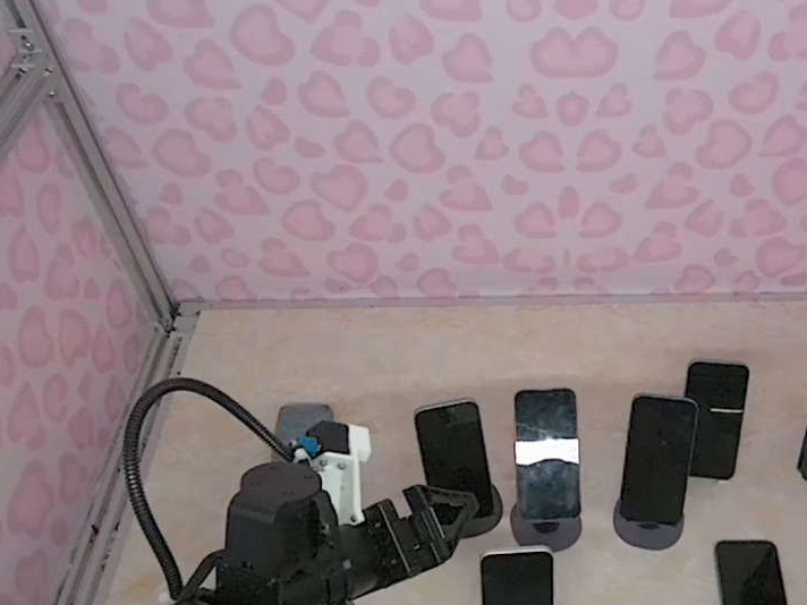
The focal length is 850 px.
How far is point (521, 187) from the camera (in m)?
1.12
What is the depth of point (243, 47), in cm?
96.7
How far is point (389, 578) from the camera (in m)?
0.68
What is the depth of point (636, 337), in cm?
119.5
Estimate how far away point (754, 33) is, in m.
0.97
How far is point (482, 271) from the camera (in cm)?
121.8
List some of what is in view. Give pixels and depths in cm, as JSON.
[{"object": "blue-edged black phone", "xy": [661, 437], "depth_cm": 92.0}, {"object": "purple-edged phone with glare", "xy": [548, 449], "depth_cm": 94.1}, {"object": "phone on left rear stand", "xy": [453, 441], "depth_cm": 91.3}]
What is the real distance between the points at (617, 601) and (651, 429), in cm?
19.7
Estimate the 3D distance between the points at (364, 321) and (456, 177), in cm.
25.6
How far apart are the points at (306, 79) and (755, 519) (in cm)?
74.3
